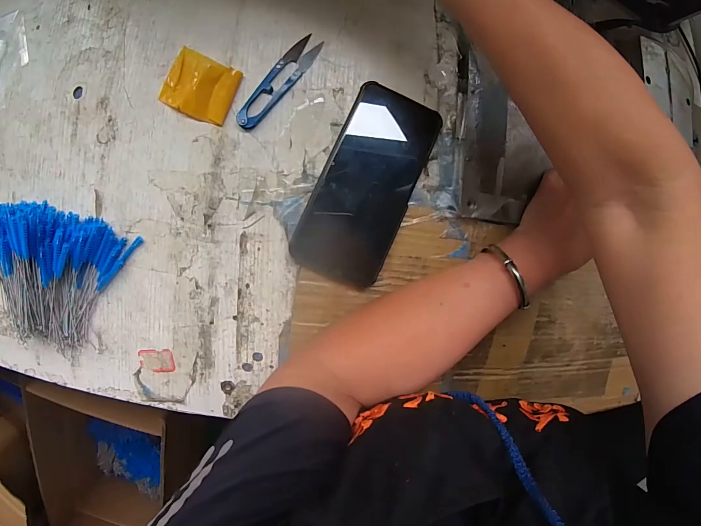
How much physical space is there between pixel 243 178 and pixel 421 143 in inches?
6.18

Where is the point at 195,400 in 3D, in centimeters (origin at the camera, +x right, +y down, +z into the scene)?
(-14.6, 13.4, 34.7)

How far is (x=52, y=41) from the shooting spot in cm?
27.4

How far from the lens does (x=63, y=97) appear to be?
0.288 meters

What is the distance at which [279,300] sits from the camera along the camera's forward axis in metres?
0.345

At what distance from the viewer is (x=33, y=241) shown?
0.871 ft

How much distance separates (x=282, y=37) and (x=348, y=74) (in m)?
0.069

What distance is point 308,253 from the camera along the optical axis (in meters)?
0.330

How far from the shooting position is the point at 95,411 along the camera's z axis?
1.790 feet

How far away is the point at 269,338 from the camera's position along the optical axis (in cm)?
34.9

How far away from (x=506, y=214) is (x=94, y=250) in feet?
1.229

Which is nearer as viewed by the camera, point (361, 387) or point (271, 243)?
point (361, 387)

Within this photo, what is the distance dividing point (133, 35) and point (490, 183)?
362mm

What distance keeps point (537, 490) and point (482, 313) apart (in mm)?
152

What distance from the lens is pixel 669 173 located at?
0.155 m

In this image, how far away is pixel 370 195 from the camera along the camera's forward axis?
32.6 cm

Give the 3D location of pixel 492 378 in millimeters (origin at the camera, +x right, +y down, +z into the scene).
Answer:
(145, 119, 380)

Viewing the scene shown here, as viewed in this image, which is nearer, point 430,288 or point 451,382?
point 430,288

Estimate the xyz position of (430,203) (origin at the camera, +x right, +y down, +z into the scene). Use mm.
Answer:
(71, -52, 346)

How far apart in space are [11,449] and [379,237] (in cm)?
101.9
